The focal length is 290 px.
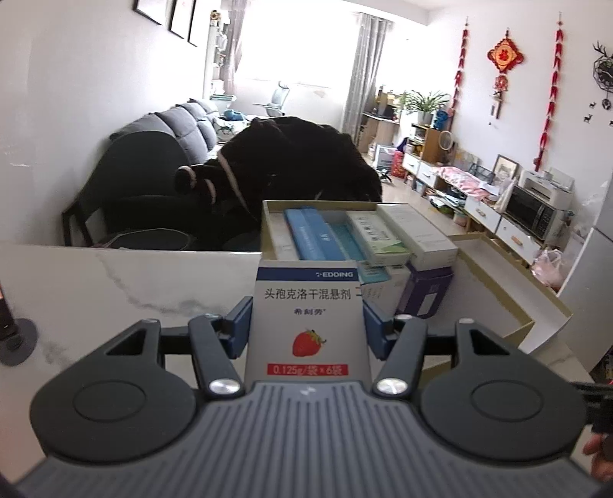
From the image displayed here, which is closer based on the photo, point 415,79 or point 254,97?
point 415,79

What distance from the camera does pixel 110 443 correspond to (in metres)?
0.037

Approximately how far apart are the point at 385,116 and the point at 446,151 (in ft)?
5.304

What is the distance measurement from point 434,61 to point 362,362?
3.922m

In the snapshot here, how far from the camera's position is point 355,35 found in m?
3.756

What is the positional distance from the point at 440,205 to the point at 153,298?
9.868ft

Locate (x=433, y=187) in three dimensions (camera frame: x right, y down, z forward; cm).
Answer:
(135.3, -55.7, 285.8)

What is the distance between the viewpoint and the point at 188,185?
785 millimetres

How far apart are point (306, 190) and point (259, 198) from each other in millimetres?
161

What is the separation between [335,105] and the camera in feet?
14.146

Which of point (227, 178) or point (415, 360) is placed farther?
point (227, 178)

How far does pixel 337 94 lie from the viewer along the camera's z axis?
423.3 centimetres

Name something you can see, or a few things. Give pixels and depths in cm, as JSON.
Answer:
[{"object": "strawberry medicine box", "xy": [306, 318], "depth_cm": 12.1}, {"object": "desk", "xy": [134, 283], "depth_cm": 34.5}, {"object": "open carton", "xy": [267, 214], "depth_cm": 34.6}]

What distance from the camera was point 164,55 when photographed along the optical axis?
151.6 cm

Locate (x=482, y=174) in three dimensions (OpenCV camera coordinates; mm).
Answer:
(1650, -605, 2312)

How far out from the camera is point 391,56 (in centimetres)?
383.8

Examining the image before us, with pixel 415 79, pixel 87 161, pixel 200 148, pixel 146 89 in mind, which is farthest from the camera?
pixel 415 79

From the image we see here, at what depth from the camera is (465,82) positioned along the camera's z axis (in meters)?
2.416
